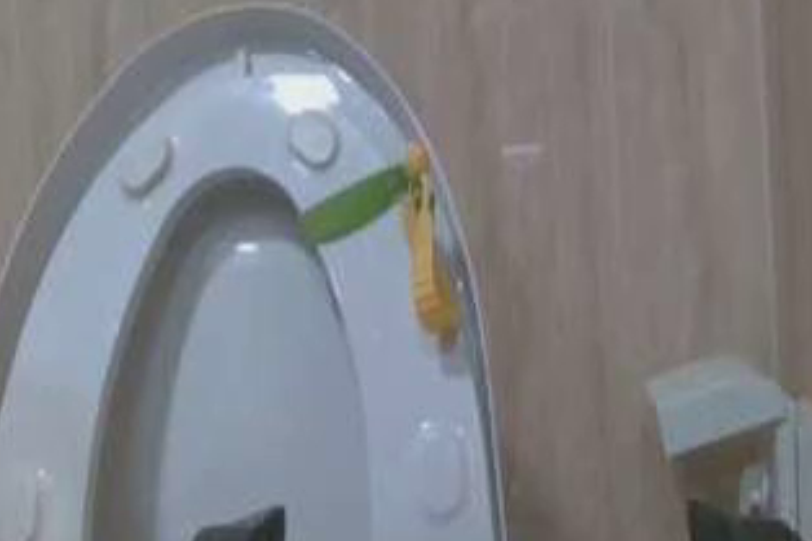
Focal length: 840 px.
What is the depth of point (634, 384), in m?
0.897
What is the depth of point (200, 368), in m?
0.644
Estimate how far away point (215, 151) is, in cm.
64.2
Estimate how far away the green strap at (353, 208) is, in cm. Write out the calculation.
Real size: about 8.1 cm
Opposite edges: (305, 234), (407, 179)
Apparent size = sqrt((407 - 305)^2 + (234 - 179)^2) = 116 px
Depth = focal length * real size / apparent size = 840 * 8.1 / 116 = 58.7 cm
